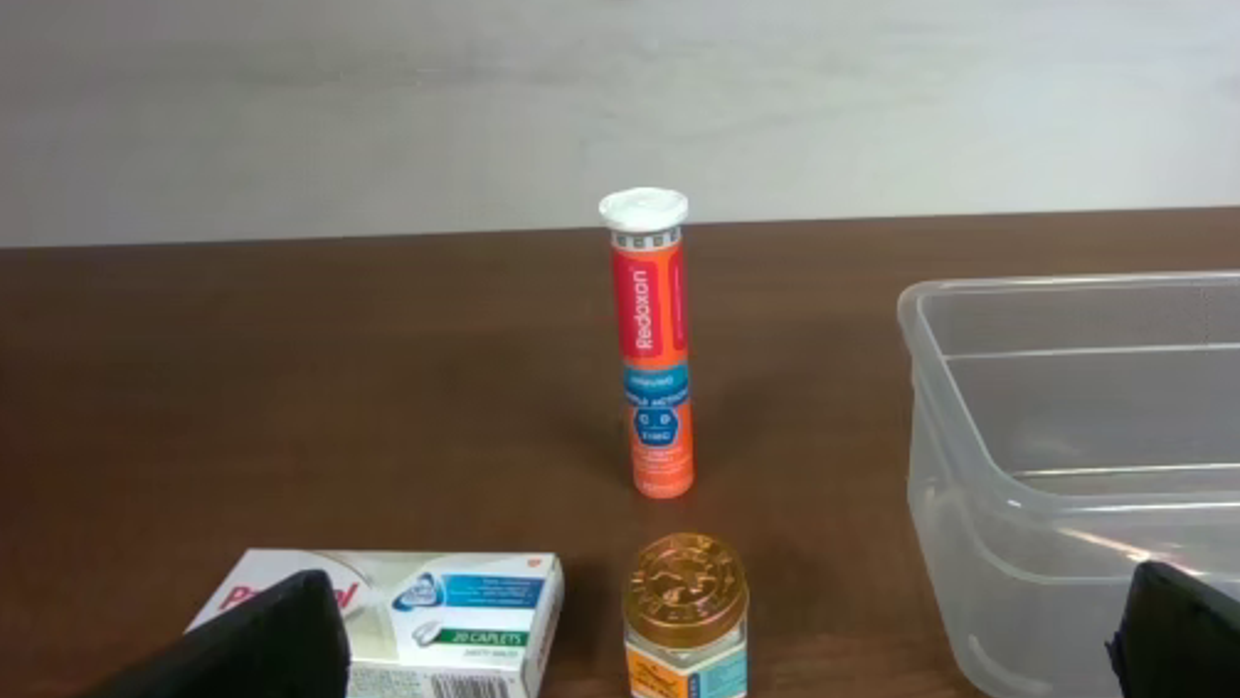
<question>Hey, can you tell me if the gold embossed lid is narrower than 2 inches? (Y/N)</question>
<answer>Y</answer>
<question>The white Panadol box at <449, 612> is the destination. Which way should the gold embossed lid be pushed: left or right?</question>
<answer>left</answer>
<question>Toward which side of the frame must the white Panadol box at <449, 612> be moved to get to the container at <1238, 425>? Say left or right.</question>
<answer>right</answer>
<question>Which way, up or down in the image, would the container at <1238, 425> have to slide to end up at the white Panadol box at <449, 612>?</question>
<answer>down</answer>
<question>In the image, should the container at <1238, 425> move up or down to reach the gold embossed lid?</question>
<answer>down</answer>
